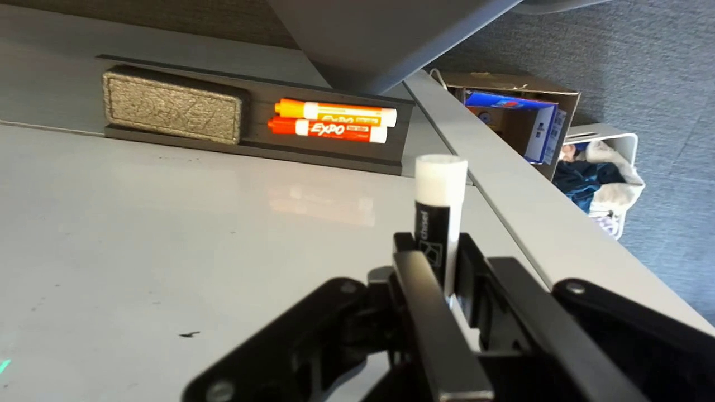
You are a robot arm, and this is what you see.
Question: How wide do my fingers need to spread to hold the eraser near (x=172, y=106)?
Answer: 2.3 in

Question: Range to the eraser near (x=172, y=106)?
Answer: 15.4 in

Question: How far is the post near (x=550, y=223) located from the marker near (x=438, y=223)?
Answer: 11.8 in

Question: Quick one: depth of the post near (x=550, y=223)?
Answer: 15.7 in

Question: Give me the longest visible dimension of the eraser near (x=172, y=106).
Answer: 5.2 in

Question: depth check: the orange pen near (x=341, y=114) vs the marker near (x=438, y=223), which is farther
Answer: the orange pen

